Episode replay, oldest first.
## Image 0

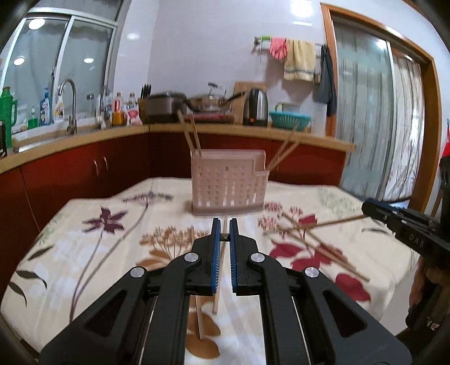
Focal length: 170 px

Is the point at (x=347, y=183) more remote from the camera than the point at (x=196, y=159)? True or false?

True.

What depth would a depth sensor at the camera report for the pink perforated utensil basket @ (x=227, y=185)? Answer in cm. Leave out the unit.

39.1

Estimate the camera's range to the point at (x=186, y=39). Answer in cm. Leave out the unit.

121.0

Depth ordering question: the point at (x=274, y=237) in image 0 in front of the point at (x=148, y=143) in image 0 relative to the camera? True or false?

True.

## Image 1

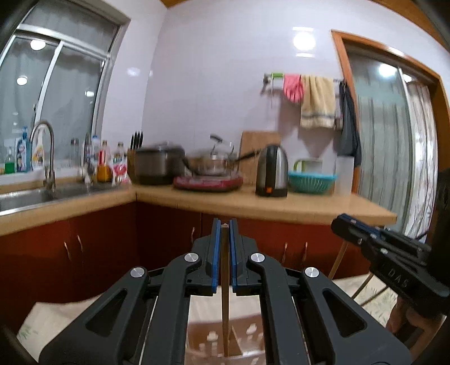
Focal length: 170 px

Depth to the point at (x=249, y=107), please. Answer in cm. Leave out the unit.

111.6

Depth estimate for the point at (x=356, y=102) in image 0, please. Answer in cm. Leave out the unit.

115.6

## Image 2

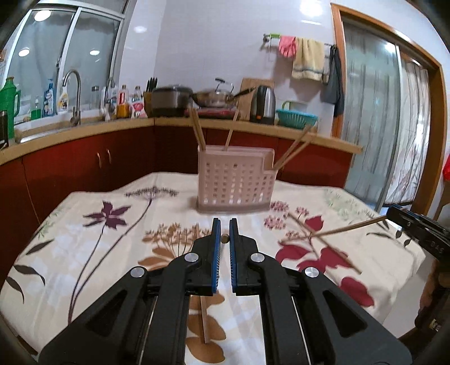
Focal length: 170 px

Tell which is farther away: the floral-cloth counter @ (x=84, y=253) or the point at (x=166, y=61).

point at (x=166, y=61)

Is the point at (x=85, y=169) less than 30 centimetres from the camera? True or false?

False.

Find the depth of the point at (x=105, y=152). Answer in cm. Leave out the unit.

65.7

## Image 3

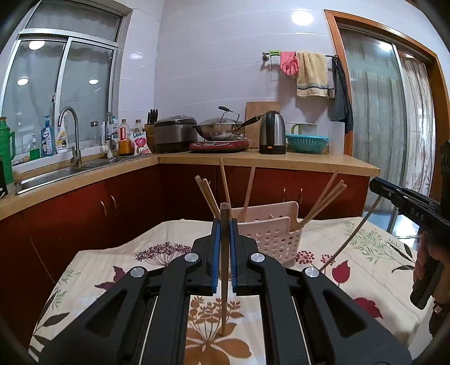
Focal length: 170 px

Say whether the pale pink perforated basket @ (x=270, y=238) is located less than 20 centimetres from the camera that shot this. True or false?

False.

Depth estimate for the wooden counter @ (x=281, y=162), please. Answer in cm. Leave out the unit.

69.6

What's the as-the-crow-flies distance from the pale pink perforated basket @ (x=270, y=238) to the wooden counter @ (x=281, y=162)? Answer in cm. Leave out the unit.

45.5

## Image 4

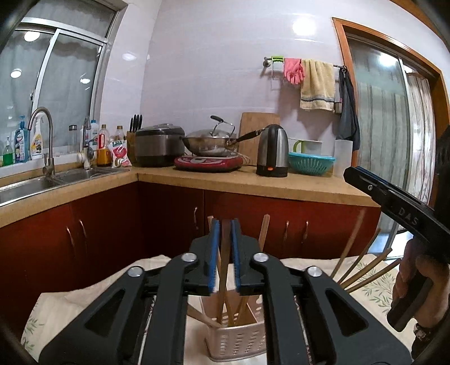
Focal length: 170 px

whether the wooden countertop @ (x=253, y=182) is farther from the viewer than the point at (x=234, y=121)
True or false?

False.

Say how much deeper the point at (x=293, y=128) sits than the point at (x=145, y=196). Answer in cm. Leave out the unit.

26.3

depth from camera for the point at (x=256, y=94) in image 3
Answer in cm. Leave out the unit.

119.0

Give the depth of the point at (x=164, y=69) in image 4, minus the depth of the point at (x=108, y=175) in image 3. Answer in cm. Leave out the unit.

61.1

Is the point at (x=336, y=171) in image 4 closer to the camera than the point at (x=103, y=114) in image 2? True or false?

True.

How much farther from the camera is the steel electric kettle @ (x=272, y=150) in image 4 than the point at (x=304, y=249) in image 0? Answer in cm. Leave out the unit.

39.9

